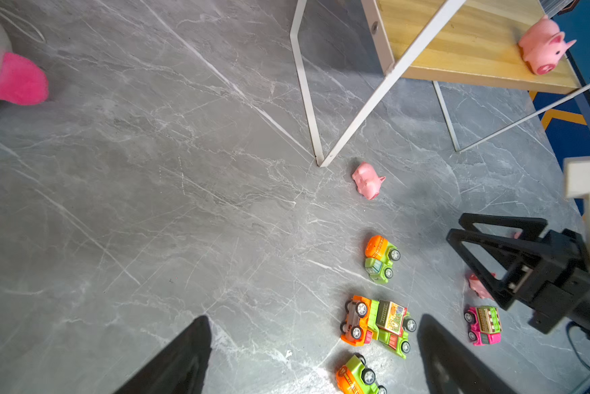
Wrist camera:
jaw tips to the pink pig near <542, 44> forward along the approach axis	19.8 cm
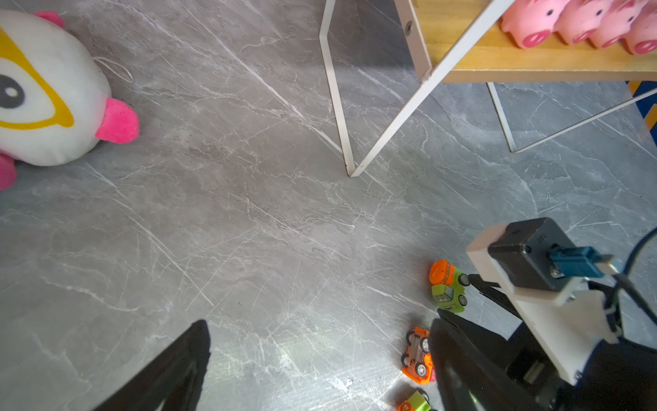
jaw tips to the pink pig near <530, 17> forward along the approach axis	12.1 cm
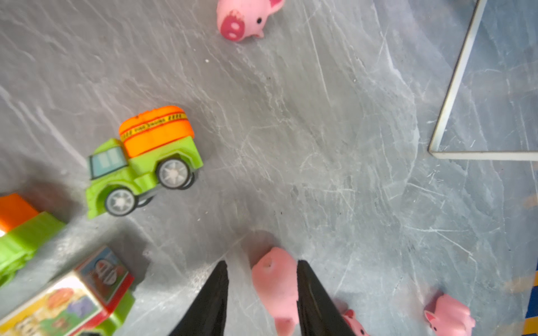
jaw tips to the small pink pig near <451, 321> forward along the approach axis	4.1 cm
